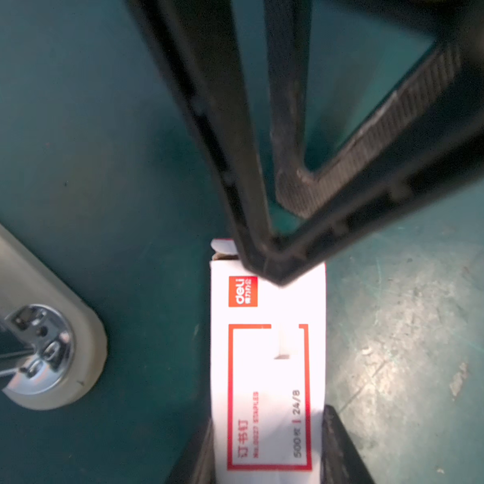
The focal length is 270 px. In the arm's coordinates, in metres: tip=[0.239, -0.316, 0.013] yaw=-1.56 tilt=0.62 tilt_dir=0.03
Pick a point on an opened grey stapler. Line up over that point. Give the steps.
Opened grey stapler: at (7, 293)
Going straight down, the gripper lands at: (262, 413)
Error right in the picture ≈ -0.091 m
Error up in the picture ≈ 0.039 m
Picture right, in the arm's axes = (cos(yaw), sin(yaw)) = (cos(-1.56), sin(-1.56)) = (0.011, -1.000)
Picture up, in the arm's axes = (-sin(yaw), cos(yaw)) = (1.000, 0.011)
Move = error right × picture right + error up × picture up = -0.091 × (0.011, -1.000) + 0.039 × (1.000, 0.011) = (0.038, 0.091) m
Target = tip + move = (0.239, -0.316) + (0.038, 0.091) = (0.277, -0.225) m
Distance to move = √(0.038² + 0.091²) = 0.099 m
Already lined up (within 0.02 m)? 0.099 ≥ 0.02, so no
